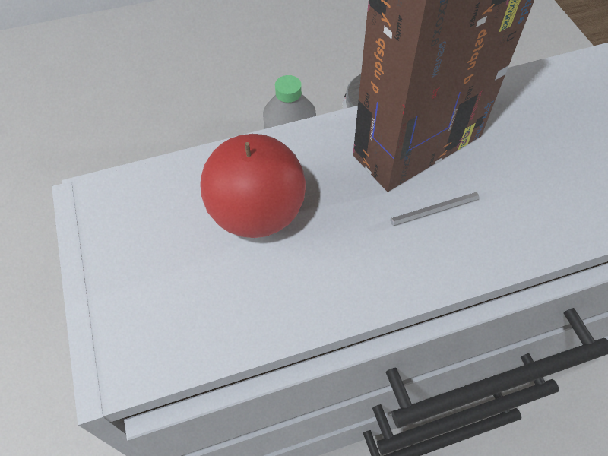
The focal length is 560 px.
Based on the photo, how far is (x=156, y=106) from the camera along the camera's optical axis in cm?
82.2

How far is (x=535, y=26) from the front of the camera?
35.76 inches

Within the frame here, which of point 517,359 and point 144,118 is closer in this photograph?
point 517,359

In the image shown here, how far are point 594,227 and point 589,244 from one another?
0.047 ft

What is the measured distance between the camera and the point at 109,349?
321 mm

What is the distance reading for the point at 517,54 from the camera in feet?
2.866

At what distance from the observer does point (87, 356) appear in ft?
1.043

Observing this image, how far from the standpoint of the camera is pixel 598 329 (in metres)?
0.476

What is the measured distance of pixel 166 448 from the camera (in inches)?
13.72

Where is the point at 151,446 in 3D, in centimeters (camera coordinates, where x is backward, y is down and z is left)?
(-33.5, 13.1, 9.2)

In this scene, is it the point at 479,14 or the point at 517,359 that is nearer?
the point at 479,14

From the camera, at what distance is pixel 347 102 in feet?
2.202

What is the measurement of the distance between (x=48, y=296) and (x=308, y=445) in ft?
1.212

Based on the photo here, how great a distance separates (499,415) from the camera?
0.529 m

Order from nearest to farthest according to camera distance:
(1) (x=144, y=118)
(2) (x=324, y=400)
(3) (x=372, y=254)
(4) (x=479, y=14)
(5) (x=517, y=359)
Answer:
(4) (x=479, y=14), (3) (x=372, y=254), (2) (x=324, y=400), (5) (x=517, y=359), (1) (x=144, y=118)

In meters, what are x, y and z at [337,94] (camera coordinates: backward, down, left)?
(-0.832, -0.199, -0.049)

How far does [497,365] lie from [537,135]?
0.628 ft

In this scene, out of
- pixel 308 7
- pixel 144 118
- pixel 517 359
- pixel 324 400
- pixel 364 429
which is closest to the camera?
pixel 324 400

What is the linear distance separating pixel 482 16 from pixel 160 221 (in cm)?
22.8

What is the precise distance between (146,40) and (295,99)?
395 millimetres

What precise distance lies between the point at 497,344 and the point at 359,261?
13.4 cm

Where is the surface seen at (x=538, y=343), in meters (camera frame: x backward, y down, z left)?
(-0.446, 0.093, -0.188)

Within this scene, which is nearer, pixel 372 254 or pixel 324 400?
pixel 372 254
